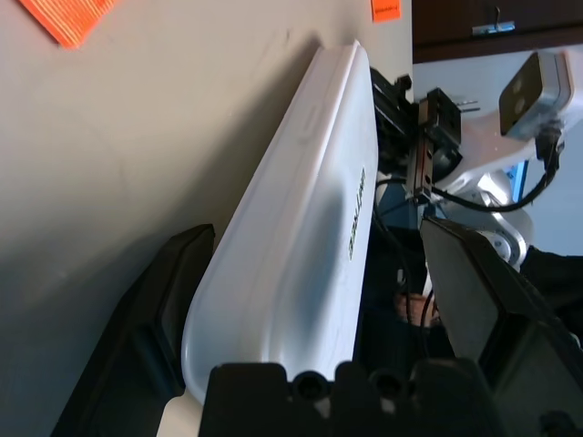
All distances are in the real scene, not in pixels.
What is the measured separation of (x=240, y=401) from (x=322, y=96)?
124 mm

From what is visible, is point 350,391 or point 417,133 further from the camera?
point 417,133

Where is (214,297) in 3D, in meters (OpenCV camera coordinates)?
(-0.019, 0.019, 0.090)

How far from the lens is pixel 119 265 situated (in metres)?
0.096

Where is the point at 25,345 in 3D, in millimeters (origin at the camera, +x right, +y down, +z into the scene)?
(-57, 27, 76)

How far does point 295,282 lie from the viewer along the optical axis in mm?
95

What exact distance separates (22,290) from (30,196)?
20mm

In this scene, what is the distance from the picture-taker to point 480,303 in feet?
0.270

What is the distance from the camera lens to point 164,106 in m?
0.104

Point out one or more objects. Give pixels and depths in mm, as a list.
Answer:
- case (301, 246): 98 mm

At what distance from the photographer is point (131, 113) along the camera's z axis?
0.094 meters

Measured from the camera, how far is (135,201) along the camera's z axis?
98 mm

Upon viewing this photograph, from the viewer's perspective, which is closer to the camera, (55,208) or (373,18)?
(55,208)

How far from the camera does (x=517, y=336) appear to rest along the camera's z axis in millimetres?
73

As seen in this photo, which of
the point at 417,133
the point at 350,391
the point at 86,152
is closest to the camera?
the point at 350,391

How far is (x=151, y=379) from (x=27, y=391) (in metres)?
0.027

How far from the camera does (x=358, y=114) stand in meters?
0.172
